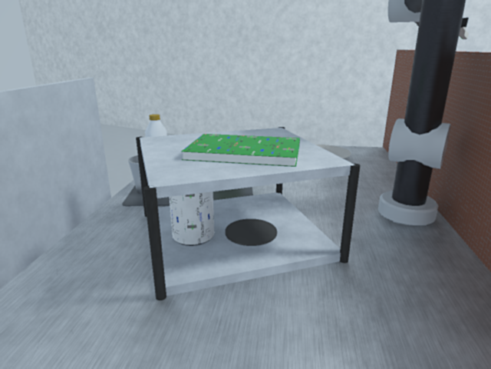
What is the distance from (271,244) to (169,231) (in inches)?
7.49

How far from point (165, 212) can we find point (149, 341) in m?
0.329

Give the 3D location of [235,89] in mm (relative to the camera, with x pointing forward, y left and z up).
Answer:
(3483, 102, 934)

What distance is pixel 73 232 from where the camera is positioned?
67.8cm

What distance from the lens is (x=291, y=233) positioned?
0.646 meters

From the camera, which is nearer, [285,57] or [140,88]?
[285,57]

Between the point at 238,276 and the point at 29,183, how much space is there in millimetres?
796

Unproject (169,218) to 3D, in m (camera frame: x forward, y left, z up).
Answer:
(0.700, 0.150, -0.068)

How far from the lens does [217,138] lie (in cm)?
61.9

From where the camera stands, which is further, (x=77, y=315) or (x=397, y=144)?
(x=397, y=144)

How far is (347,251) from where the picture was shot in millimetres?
577

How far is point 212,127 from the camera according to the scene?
375.4cm

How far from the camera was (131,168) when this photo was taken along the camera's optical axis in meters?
0.824

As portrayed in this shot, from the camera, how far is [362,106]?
9.700 ft

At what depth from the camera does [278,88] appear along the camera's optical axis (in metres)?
3.265

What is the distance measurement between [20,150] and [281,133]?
74.5cm

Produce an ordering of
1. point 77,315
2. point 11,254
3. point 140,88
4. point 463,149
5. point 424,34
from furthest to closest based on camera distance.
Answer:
1. point 140,88
2. point 11,254
3. point 463,149
4. point 424,34
5. point 77,315
